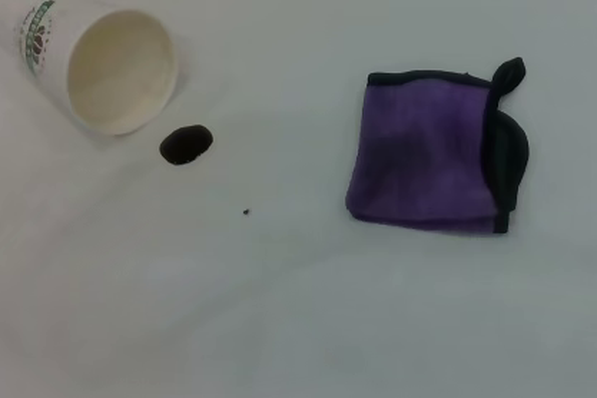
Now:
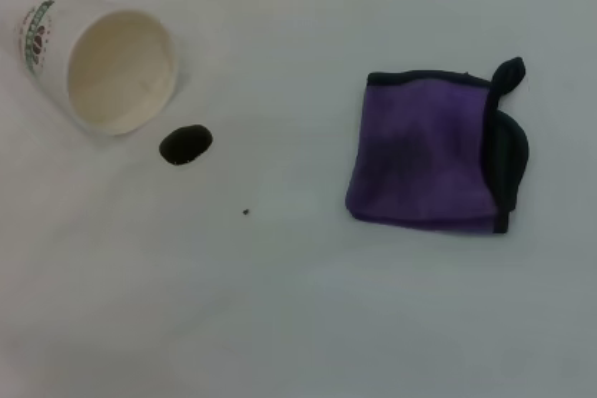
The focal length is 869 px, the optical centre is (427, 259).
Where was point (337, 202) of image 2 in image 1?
[336, 202]
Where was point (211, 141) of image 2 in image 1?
[211, 140]
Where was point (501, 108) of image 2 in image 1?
[501, 108]
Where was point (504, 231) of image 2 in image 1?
[505, 231]
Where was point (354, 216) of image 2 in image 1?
[353, 217]
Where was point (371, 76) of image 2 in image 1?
[371, 76]
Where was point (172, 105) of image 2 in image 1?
[172, 105]
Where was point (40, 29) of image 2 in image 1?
[41, 29]
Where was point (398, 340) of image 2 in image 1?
[398, 340]
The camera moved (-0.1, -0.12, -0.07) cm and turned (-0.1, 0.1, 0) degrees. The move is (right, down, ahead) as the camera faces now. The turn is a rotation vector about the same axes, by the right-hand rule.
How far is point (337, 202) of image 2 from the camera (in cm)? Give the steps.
In image 1: (336, 202)
Lens distortion: small
With the camera's turn undone = (336, 202) rotated by (0.1, -0.1, 0) degrees = (334, 200)
Parallax in x = 334 - 337 = -3 px, too small to triangulate
Depth by eye ≈ 57.8 cm
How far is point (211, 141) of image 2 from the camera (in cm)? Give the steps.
In image 1: (211, 140)
Lens distortion: small
With the camera's turn undone = (211, 140) rotated by (0.1, -0.1, 0) degrees = (209, 138)
Parallax in y = 138 - 141 = -3 px, too small to triangulate
Depth by eye ≈ 61.4 cm
